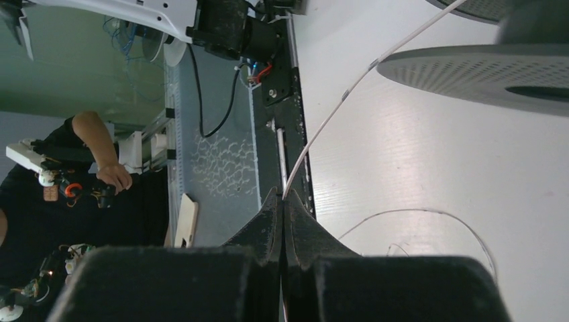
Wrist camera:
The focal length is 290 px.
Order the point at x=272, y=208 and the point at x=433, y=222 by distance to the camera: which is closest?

point at x=272, y=208

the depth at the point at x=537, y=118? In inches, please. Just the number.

9.3

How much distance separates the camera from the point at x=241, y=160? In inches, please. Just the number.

22.1

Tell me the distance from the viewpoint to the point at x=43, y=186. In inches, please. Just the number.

35.5

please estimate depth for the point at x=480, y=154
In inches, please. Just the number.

10.5

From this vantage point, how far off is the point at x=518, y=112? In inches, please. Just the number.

9.7

